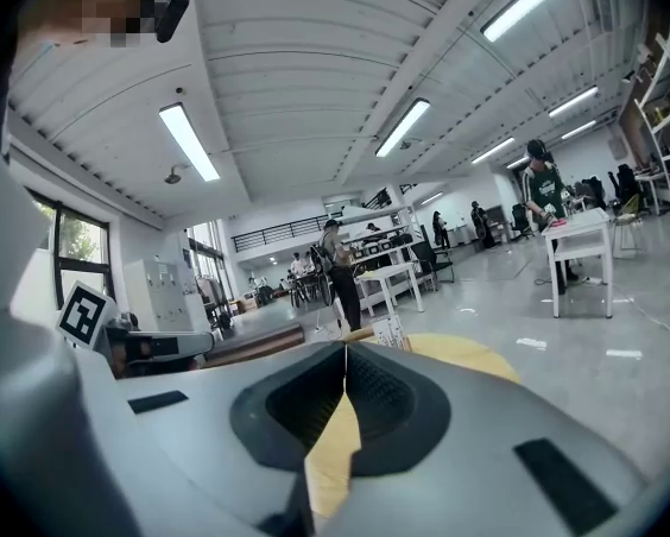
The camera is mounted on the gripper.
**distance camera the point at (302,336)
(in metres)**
2.91

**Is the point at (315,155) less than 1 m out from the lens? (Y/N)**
N

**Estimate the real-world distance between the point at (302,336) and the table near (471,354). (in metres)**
2.82

